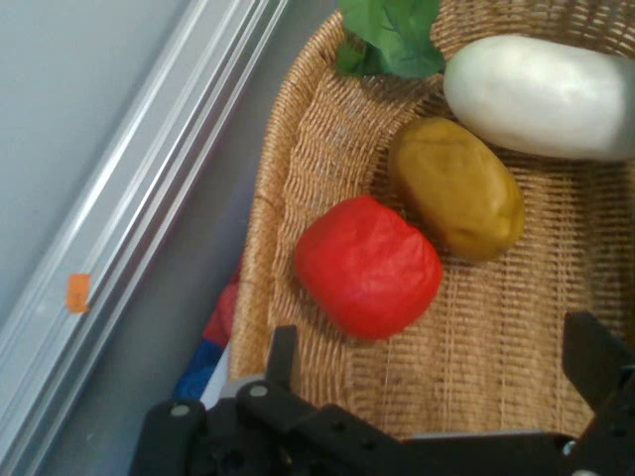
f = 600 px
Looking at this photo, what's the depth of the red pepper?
Around 29.5 cm
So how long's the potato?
Around 8.9 cm
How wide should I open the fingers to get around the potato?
Around 5.0 cm
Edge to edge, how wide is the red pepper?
Around 6.3 cm
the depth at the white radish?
Around 31.2 cm
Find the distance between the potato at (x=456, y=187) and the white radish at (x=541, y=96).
Around 6.5 cm
